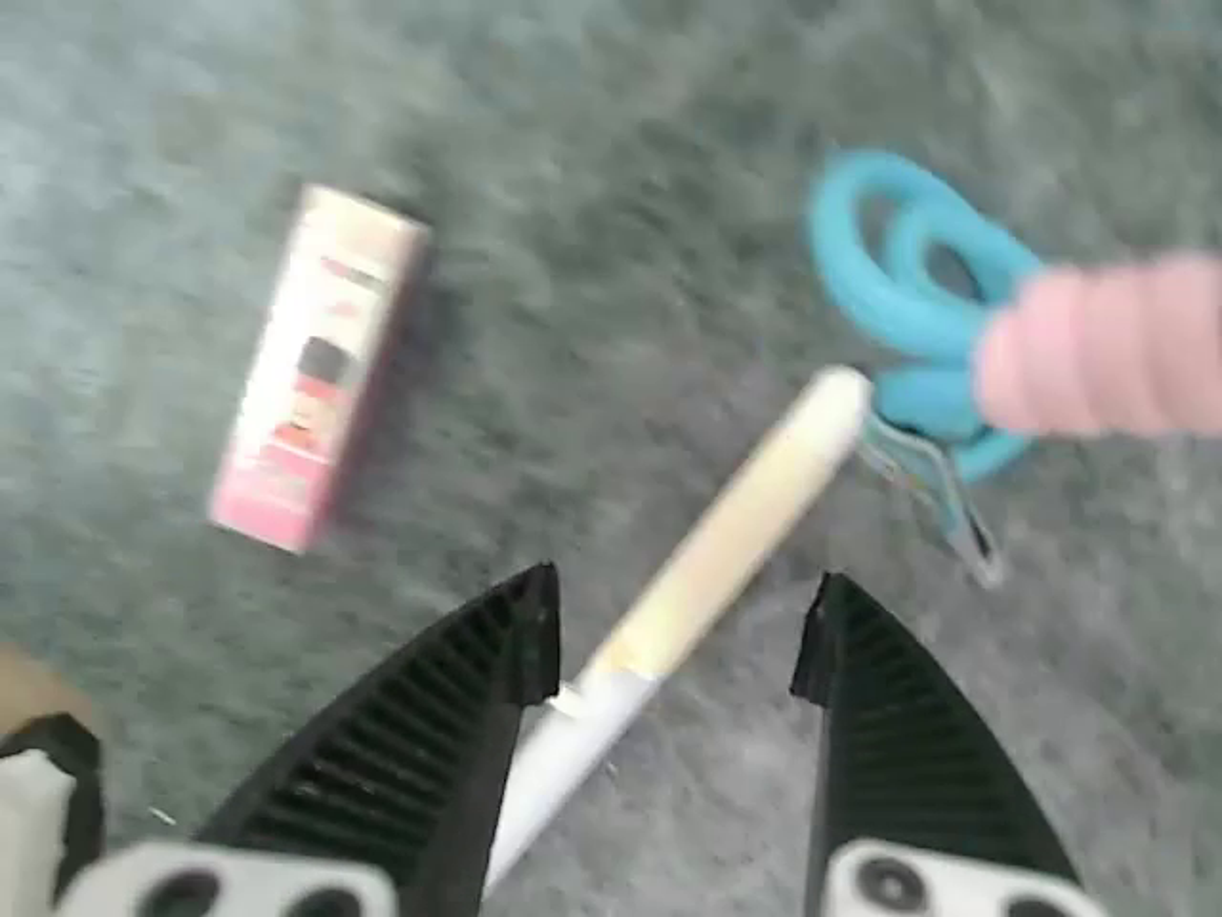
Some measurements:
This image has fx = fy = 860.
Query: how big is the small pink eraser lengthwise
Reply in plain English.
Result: Measured end to end, the small pink eraser is approximately 5.8 centimeters.
